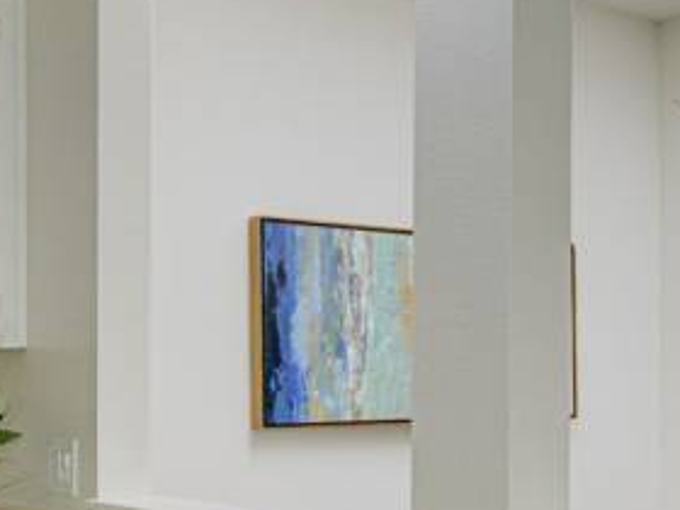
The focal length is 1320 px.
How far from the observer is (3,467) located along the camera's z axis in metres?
2.86

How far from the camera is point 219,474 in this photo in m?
3.34

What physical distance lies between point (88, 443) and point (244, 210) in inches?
40.8

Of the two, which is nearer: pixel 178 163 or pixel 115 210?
pixel 115 210

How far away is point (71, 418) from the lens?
2655 mm

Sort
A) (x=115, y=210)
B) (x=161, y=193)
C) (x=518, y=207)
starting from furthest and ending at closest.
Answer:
1. (x=161, y=193)
2. (x=115, y=210)
3. (x=518, y=207)

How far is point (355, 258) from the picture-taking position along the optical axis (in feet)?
12.0

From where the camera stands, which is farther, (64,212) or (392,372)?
(392,372)

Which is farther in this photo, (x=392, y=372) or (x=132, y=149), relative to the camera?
(x=392, y=372)

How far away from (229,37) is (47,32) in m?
0.75

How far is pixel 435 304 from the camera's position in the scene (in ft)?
5.77

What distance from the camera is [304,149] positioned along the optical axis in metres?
3.62

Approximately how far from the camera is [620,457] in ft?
14.2

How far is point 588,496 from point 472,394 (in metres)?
2.66

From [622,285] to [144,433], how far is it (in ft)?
7.38

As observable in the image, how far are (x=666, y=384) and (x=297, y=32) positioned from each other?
182 cm

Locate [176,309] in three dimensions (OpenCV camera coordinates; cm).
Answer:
(-40, 14, 332)

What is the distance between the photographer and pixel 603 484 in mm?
4256

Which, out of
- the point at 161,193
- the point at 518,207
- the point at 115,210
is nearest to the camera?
the point at 518,207

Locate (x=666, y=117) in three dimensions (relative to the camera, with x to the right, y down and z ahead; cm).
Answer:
(114, -48, 458)

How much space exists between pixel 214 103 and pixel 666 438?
2.03 m

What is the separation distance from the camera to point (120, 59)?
8.76ft

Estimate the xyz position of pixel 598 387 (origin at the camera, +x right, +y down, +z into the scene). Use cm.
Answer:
(86, 44, 430)
